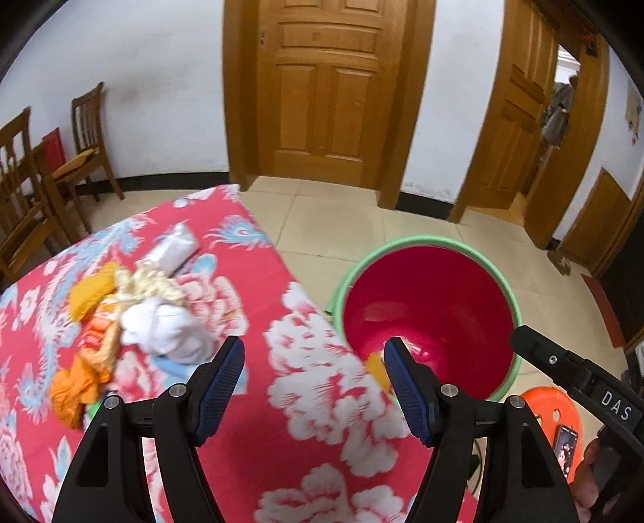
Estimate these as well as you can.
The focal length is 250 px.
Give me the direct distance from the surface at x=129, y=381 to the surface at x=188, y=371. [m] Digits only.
0.072
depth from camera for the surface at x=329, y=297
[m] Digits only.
0.932
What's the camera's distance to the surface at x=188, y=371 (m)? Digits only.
0.153
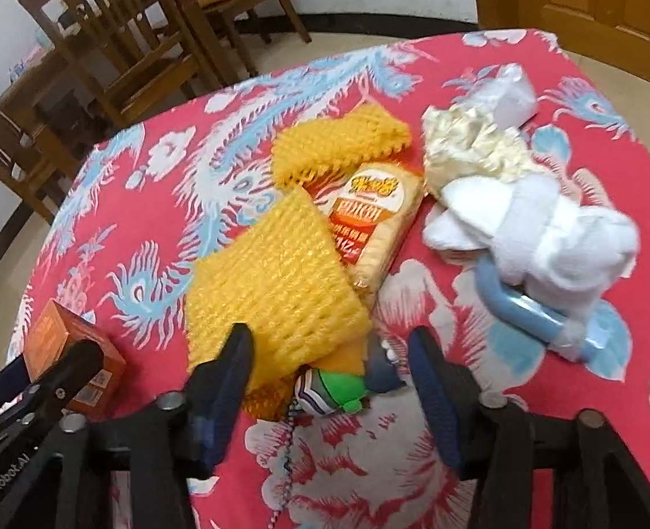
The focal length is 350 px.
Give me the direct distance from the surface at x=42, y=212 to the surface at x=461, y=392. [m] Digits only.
1.601
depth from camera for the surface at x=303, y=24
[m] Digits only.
1.628
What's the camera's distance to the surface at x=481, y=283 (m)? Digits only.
0.141
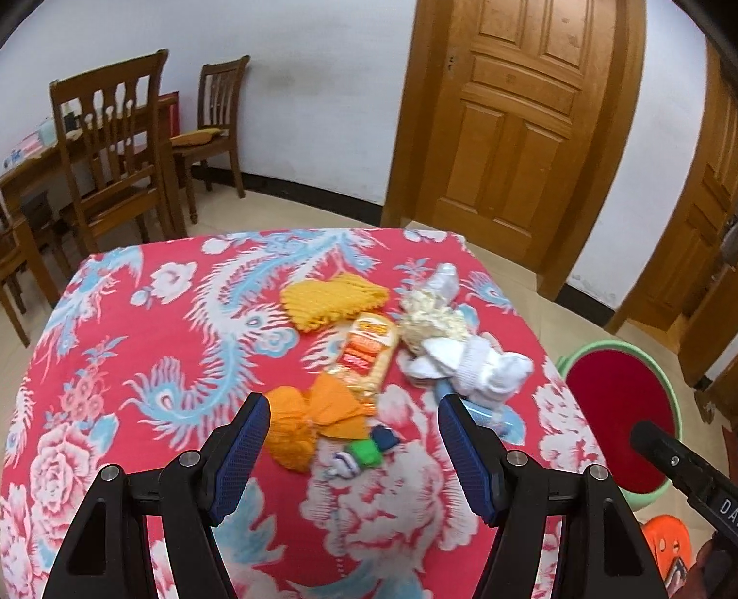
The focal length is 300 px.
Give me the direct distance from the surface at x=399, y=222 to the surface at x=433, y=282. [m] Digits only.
1.299
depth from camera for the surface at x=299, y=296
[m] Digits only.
0.260
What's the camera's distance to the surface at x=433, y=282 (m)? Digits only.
0.286
